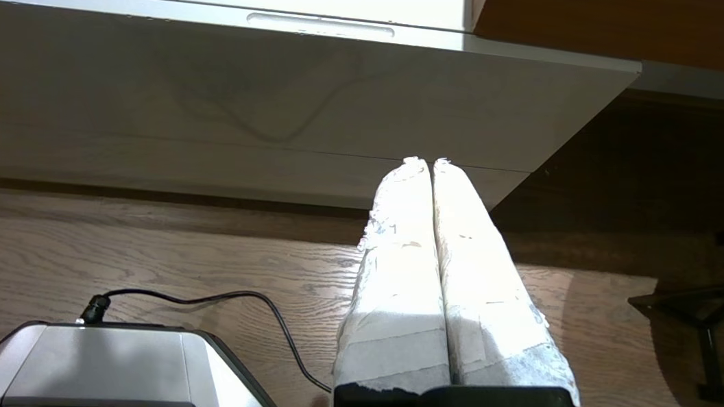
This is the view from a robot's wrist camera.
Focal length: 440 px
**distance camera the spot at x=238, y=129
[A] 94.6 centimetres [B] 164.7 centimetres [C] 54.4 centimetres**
C

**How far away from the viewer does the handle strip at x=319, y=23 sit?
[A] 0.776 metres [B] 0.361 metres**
B

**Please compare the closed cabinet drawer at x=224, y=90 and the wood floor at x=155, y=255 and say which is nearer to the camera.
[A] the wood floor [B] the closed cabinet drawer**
B

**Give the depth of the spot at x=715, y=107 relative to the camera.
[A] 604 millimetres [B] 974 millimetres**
B

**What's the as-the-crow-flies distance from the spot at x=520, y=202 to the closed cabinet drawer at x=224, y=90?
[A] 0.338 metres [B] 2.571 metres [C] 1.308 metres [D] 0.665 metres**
D

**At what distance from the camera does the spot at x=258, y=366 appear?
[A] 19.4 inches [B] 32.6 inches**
B

